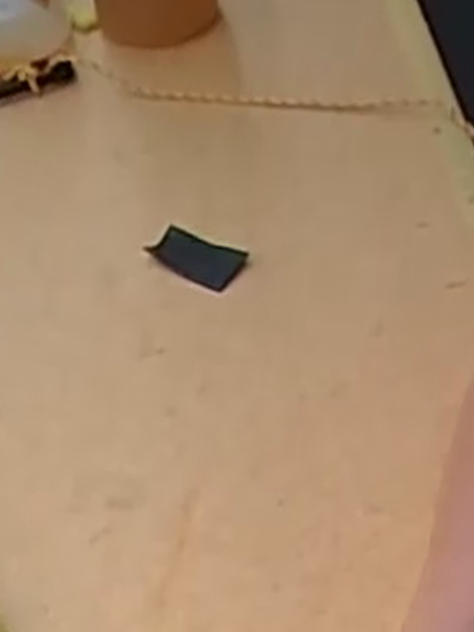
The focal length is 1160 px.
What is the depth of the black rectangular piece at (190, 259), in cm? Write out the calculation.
Opposite edges: (145, 247), (234, 280)
True span ≈ 4.1 cm
Span in the image = √((234 - 145)² + (280 - 247)²) = 95 px
Distance = focal length · true span / span in the image = 1160 · 4.1 / 95 = 50.1 cm
